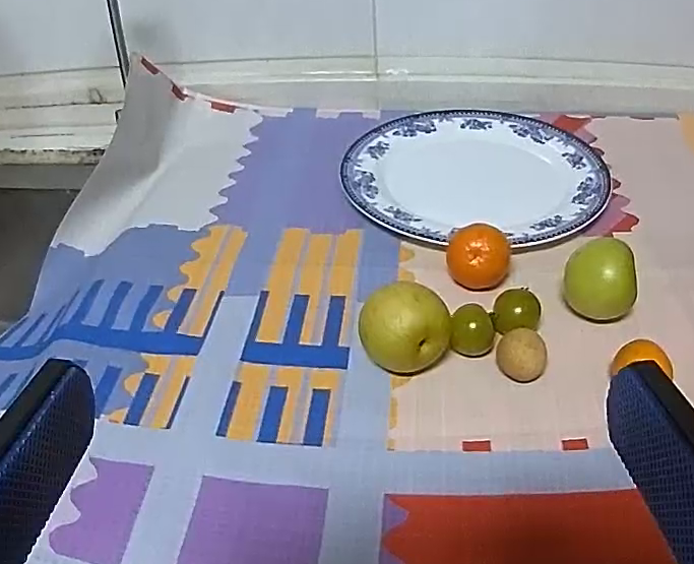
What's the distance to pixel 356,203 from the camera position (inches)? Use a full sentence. Relative to the camera, pixel 356,203 sits at a depth of 17.9 inches.
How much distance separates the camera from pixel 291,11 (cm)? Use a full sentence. Relative to the camera, pixel 291,11 sits at a depth of 55.3 centimetres.
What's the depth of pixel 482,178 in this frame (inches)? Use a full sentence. Pixel 482,178 is at a depth of 19.6 inches.
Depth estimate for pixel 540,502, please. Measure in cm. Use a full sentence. Pixel 540,502 sits 27.0 centimetres from the camera.
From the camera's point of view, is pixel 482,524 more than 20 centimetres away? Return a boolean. true
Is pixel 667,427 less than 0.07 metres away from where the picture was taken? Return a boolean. false
